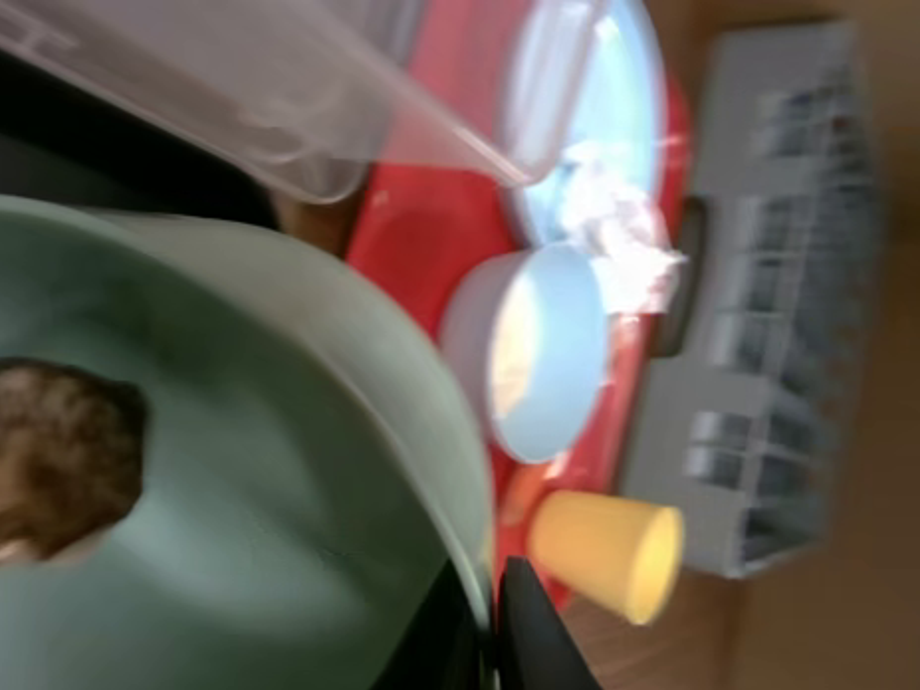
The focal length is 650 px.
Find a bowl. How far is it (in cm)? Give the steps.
Pixel: (524, 318)
Edges: (506, 254), (552, 457)
Size in the image = sqrt((552 - 506)^2 + (457 - 254)^2) = 208 px
Real size: about 11.6 cm
Depth = focal length * real size / size in the image = 650 * 11.6 / 208 = 36.2 cm
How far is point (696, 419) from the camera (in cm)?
54.0
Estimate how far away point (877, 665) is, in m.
0.870
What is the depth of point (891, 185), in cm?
80.4
